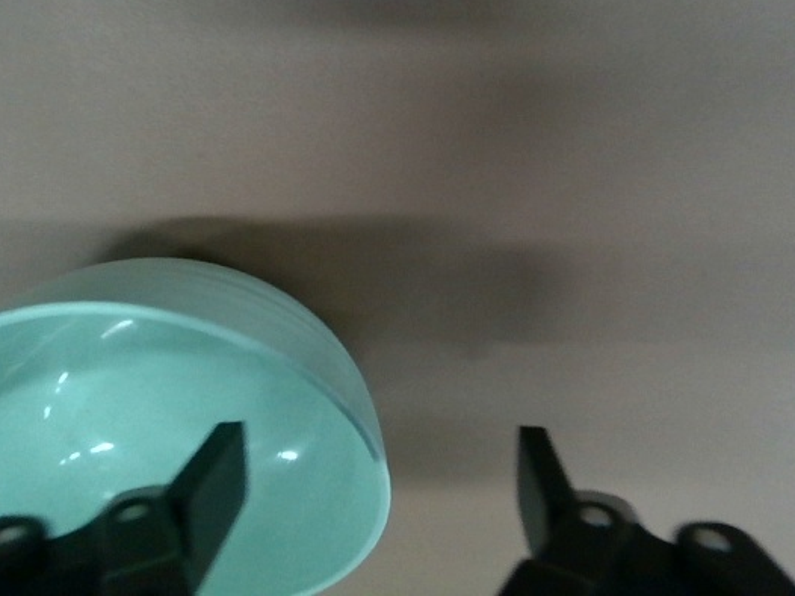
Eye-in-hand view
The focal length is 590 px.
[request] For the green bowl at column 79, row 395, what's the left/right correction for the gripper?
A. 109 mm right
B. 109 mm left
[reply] B.
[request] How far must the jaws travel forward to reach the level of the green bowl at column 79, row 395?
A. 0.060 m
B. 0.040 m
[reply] B.
